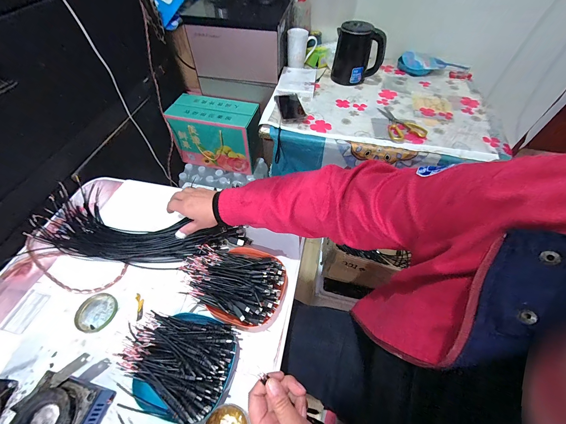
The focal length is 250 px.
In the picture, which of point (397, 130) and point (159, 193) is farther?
point (397, 130)

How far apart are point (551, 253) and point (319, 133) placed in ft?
2.114

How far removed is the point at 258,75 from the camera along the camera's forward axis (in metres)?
0.898

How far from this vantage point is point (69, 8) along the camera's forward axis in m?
0.533

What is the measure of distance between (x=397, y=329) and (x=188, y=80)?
109.2 cm

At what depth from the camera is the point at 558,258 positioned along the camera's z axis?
16.5 centimetres

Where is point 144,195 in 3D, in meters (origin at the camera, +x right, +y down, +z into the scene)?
(-0.348, -0.041, 0.625)

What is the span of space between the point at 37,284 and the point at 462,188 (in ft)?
2.335

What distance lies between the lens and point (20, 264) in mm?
505

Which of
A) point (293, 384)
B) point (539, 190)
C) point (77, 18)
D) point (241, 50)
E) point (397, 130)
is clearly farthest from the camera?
point (241, 50)

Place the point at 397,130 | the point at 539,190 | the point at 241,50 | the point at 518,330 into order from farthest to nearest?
the point at 241,50 → the point at 397,130 → the point at 539,190 → the point at 518,330

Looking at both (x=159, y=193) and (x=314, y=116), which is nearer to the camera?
(x=159, y=193)

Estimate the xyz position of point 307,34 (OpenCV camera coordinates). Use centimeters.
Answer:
(9.2, -65.9, 91.7)

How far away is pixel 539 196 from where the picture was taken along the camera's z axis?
0.611ft

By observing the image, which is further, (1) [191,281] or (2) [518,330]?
(1) [191,281]

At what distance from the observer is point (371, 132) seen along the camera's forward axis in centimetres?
74.4

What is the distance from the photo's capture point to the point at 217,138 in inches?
36.81

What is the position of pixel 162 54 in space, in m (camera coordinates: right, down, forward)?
(-0.411, -0.536, 0.844)

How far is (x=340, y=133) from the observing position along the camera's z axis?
2.456ft

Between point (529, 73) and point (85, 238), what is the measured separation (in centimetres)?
187.9

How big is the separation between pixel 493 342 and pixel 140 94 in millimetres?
964

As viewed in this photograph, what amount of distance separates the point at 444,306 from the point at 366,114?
0.716 meters

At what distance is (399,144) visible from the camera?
2.364 feet
